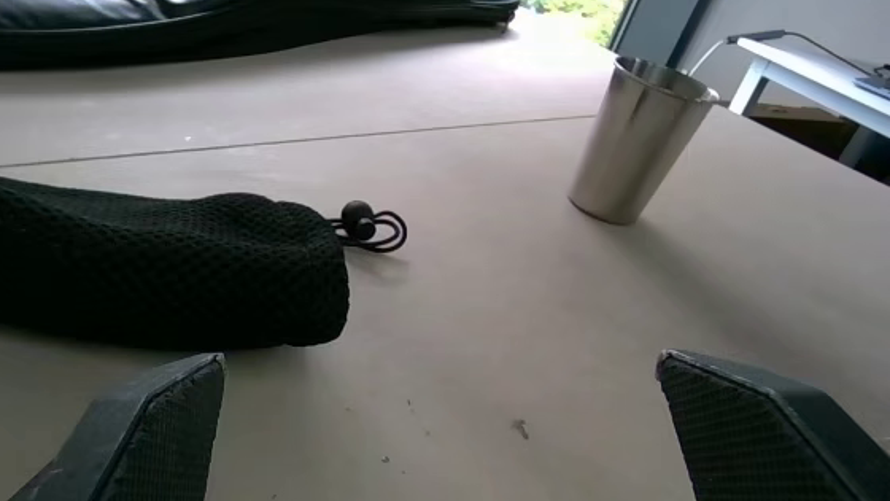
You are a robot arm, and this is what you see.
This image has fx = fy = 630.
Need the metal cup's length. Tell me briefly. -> I'd put the metal cup at 88 mm.
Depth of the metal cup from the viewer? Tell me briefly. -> 316 mm from the camera.
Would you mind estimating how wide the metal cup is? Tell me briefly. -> Close to 46 mm.
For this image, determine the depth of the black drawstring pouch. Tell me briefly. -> Approximately 181 mm.
